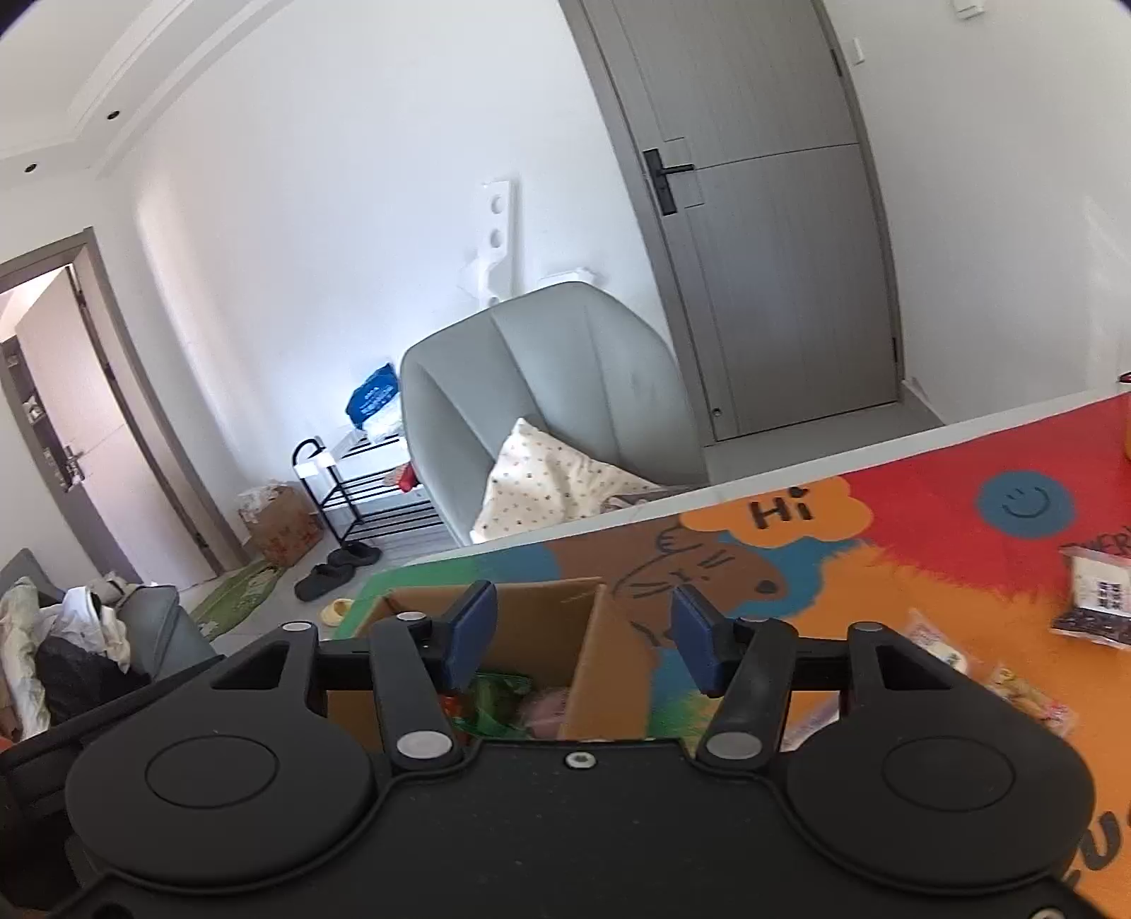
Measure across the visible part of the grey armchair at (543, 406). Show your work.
Real size: about 45.0 cm
Opposite edges: (408, 441), (678, 372)
Apparent size = sqrt((678 - 408)^2 + (441 - 372)^2) = 279 px
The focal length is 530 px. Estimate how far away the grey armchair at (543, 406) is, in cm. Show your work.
Distance from the camera = focal length * real size / apparent size = 530 * 45.0 / 279 = 85.5 cm
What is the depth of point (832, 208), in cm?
151.0
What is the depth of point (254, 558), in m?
2.427
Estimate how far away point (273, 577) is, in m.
2.197
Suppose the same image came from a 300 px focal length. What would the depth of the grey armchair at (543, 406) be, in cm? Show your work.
Distance from the camera = focal length * real size / apparent size = 300 * 45.0 / 279 = 48.4 cm
